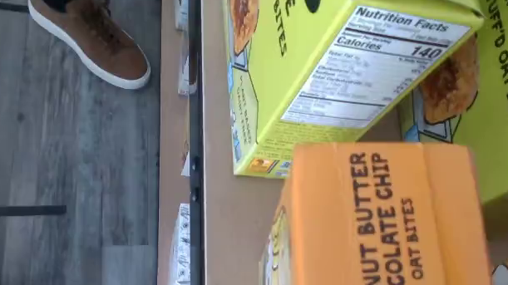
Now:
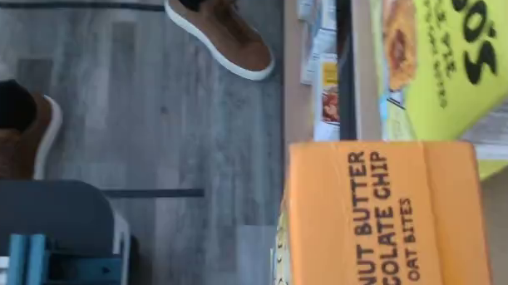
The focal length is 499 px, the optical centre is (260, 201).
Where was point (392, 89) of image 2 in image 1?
[236, 52]
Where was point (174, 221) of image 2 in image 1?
[28, 242]
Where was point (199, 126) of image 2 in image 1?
[62, 136]
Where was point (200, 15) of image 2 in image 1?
[68, 17]
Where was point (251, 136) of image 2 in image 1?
[123, 149]
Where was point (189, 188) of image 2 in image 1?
[48, 204]
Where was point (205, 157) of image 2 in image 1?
[69, 170]
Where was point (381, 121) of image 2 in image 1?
[228, 95]
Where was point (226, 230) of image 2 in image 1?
[91, 251]
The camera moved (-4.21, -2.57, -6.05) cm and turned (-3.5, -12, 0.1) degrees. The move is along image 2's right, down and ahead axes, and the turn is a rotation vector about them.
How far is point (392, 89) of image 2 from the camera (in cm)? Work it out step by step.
In image 1: (236, 52)
Lens distortion: small
Without the rotation = (236, 52) rotated by (3.5, 12, -0.1) degrees = (342, 16)
Disparity in y = 16 - 89 = -73 px
Pixels from centre = 16 - 201 = -185 px
Depth = (focal length * move down - pixels from centre * move ahead) / disparity = (499 * (-2.57) - (-185) * (-6.05)) / (-73) = (-1282.43 - 1119.25) / (-73) = -2401.68 / (-73) = 32.9 cm
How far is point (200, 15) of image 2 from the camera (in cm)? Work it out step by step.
In image 1: (68, 17)
Lens distortion: small
Without the rotation = (68, 17) rotated by (3.5, 12, -0.1) degrees = (177, -7)
Disparity in x = 177 - 200 = -23 px
Pixels from centre = 177 - 260 = -83 px
Depth = (focal length * move right - pixels from centre * move ahead) / disparity = (499 * (-4.21) - (-83) * (-6.05)) / (-23) = (-2100.79 - 502.15) / (-23) = -2602.94 / (-23) = 113.2 cm
